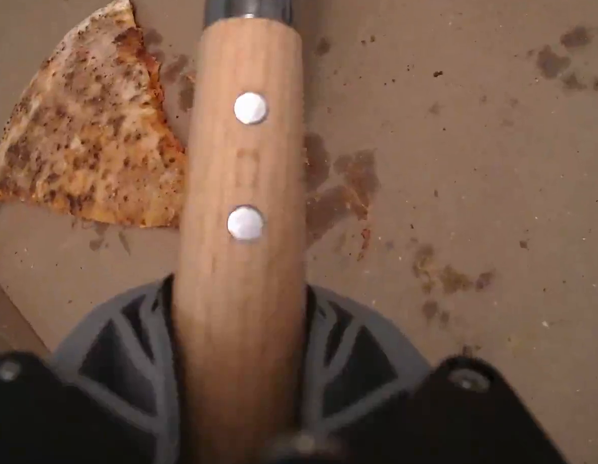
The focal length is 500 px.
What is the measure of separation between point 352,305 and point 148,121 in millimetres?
226

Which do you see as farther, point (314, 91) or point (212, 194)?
point (314, 91)

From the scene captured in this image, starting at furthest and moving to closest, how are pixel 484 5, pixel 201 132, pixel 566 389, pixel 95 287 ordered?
1. pixel 95 287
2. pixel 484 5
3. pixel 566 389
4. pixel 201 132

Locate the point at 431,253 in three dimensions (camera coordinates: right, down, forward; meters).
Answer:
(0.061, 0.011, 0.232)

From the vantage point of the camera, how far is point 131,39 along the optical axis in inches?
12.50

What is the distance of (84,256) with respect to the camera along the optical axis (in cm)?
30.7

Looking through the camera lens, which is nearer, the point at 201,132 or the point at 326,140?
the point at 201,132

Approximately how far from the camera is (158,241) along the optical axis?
0.946ft

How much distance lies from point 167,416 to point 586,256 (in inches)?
7.57

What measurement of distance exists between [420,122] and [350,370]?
17.5 cm

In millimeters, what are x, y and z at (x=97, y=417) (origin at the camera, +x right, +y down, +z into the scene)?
(-29, 28, 72)

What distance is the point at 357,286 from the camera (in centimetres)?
24.2

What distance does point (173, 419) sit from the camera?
0.080 m

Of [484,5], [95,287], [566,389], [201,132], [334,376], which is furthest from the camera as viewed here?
[95,287]

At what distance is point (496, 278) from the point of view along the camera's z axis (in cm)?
22.1

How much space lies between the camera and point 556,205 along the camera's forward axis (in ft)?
0.711

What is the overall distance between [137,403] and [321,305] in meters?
0.043

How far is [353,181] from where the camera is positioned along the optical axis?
252mm

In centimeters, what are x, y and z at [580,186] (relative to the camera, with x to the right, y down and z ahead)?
(12.2, -1.8, 21.4)

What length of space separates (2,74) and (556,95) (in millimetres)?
423

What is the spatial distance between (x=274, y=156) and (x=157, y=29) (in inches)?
10.43

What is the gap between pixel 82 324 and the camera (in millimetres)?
96

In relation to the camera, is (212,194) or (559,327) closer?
(212,194)
